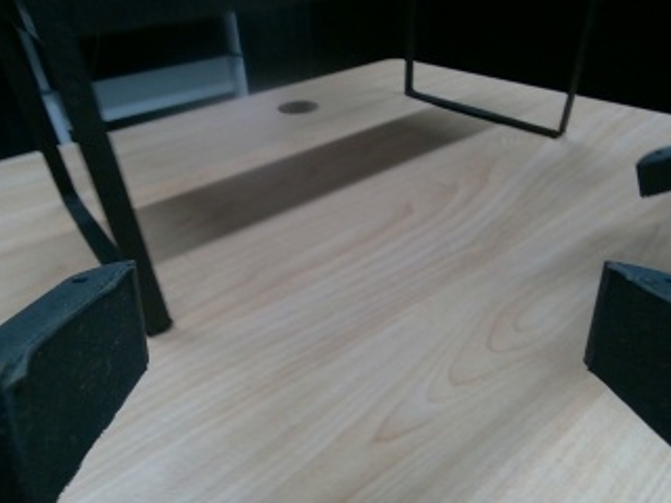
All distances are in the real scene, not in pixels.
pixel (149, 101) ↔ pixel (384, 294) distance	161cm
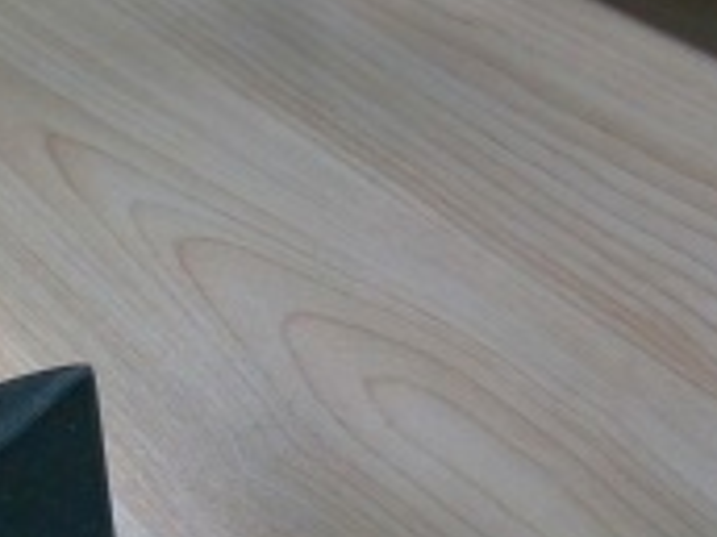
pixel (273, 52) ↔ pixel (635, 380) distance	22cm
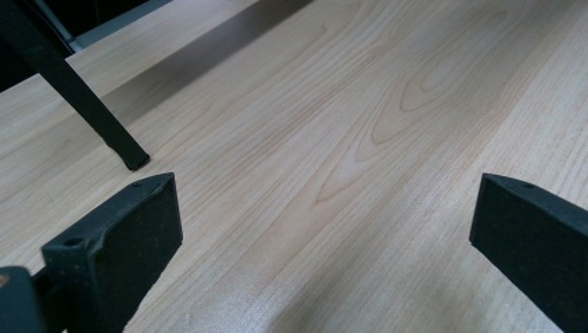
pixel (27, 264) ↔ pixel (283, 63) distance	34cm
